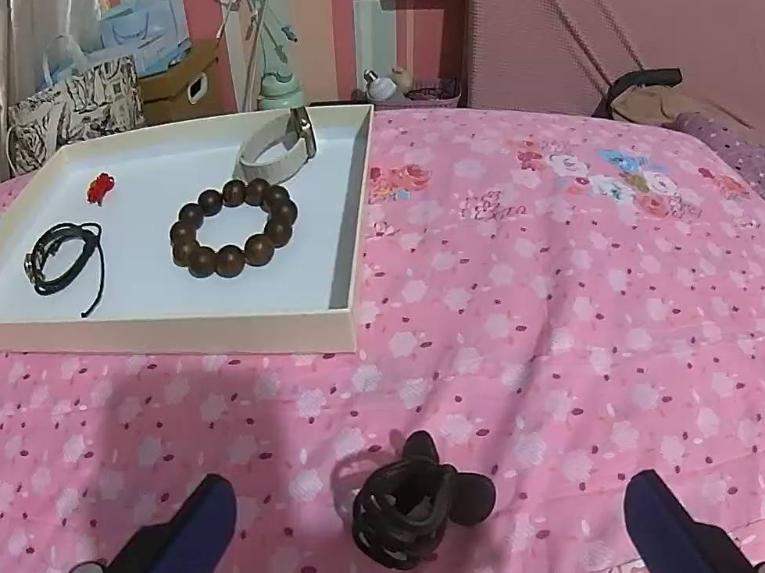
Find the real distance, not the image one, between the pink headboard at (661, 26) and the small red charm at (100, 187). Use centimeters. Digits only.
105.9
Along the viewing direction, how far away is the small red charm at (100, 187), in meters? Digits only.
0.344
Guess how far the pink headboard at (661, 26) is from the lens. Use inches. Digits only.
31.2
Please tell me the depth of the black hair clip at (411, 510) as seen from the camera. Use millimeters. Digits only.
176
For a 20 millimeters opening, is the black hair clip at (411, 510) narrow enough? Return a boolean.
false
